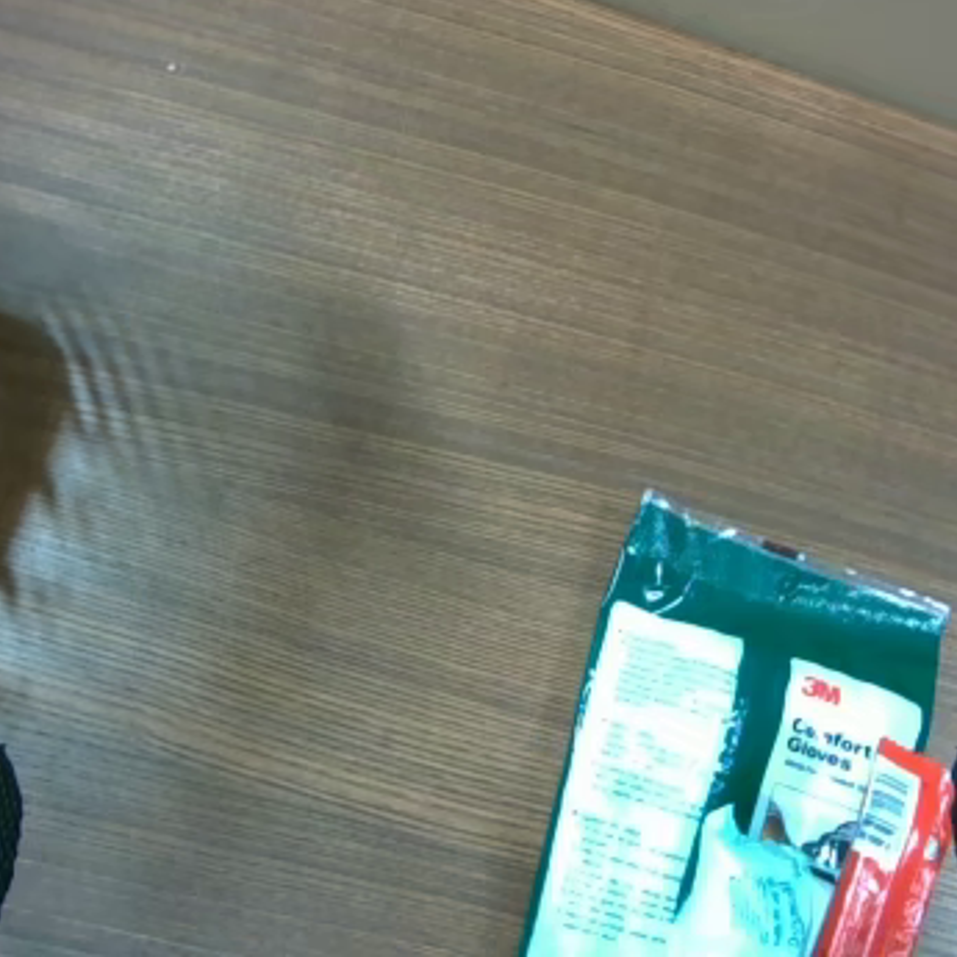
Operator: Panning which way, right or left, would carry the green packet seen at column 766, row 656 out of view before it ever reaches the centre?
Robot: left
Operator: Is the green packet seen at column 766, row 656 lost if only the right half of the frame is kept?
Robot: no
